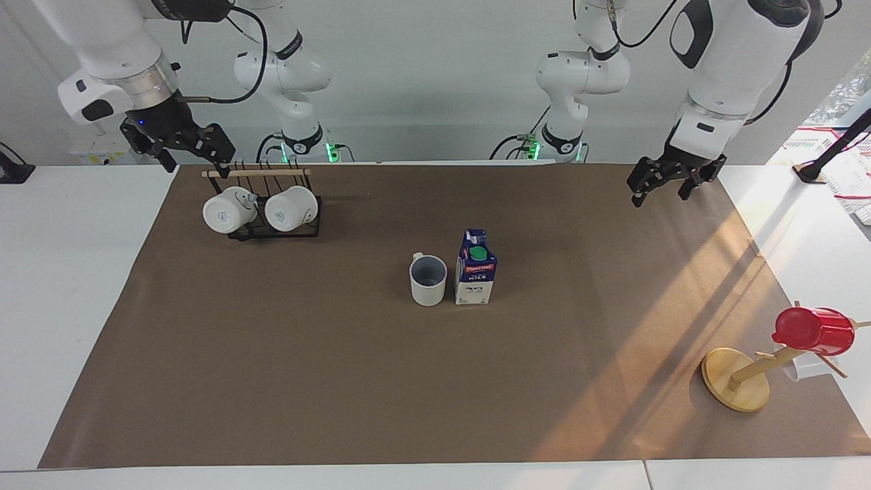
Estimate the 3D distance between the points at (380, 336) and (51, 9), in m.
0.719
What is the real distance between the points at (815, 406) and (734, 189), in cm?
61.4
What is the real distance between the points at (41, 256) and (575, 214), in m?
1.360
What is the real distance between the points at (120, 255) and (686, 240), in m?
1.448
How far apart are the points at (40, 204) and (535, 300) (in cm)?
132.7
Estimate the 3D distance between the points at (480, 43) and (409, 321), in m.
1.168
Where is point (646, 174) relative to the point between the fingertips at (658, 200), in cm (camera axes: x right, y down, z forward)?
-6.4, -3.3, -8.4
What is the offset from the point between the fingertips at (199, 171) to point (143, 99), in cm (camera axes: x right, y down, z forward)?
3.1, -5.8, -17.6
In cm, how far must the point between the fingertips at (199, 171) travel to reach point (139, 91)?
19.9
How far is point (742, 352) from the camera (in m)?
0.915
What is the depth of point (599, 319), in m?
0.962
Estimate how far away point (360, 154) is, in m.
2.013
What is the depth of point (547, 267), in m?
1.045
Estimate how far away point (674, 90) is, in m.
1.799
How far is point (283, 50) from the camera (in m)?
1.031
